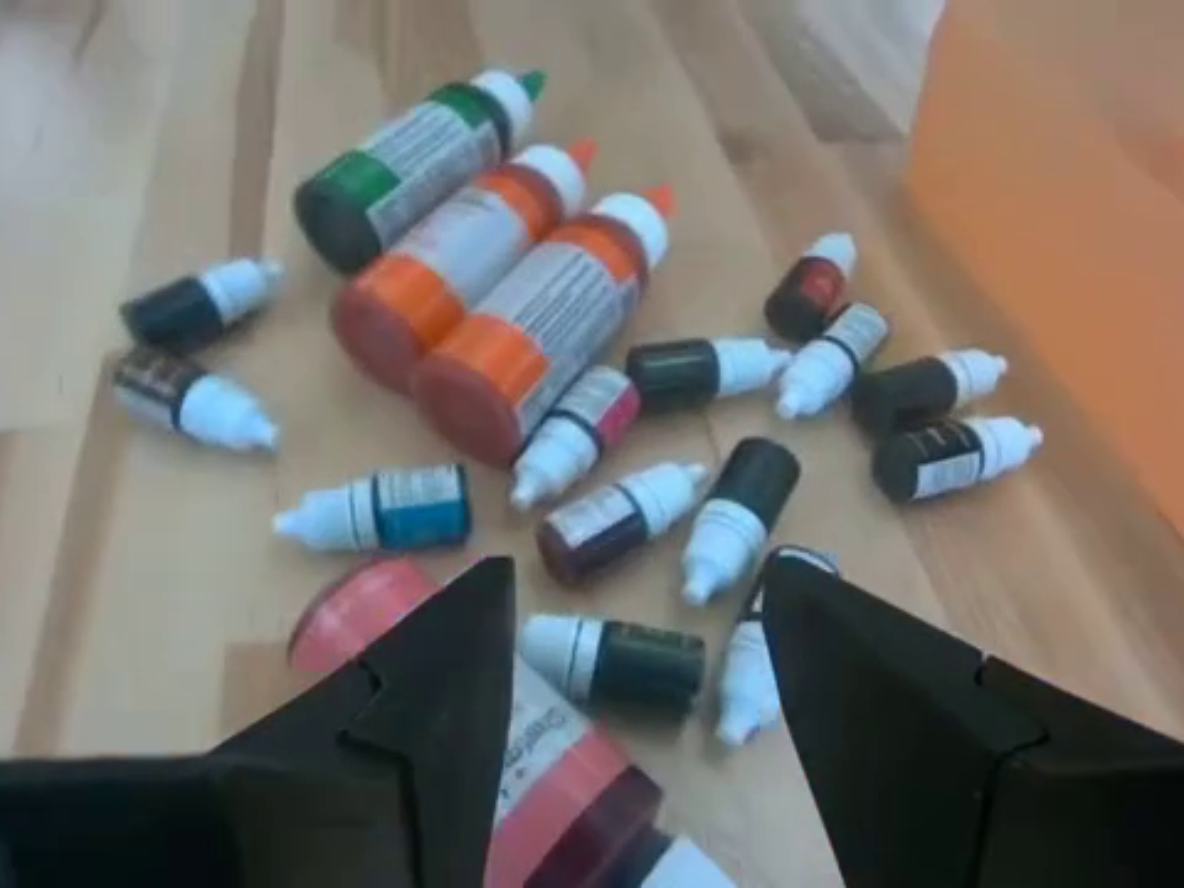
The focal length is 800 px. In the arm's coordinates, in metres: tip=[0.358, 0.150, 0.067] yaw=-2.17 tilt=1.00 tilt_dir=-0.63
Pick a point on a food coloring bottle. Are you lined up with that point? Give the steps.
Food coloring bottle: pixel (400, 307)
Where the gripper would land if lowered vertically: (603, 720)
Gap right in the picture ≈ -0.052 m
Gap up in the picture ≈ 0.108 m
Picture right, in the arm's axes = (cos(yaw), sin(yaw)) = (cos(-2.17), sin(-2.17)) = (-0.564, -0.826)
Picture up, in the arm's axes = (-sin(yaw), cos(yaw)) = (0.826, -0.564)
Move = gap right * picture right + gap up * picture up = -0.052 * (-0.564, -0.826) + 0.108 * (0.826, -0.564) = (0.119, -0.018) m
Goal = tip + move = (0.358, 0.150) + (0.119, -0.018) = (0.477, 0.132) m
Length of the move = sqrt(0.119^2 + (-0.018)^2) = 0.120 m
Lined up (within 0.02 m)? 0.120 >= 0.02, so no
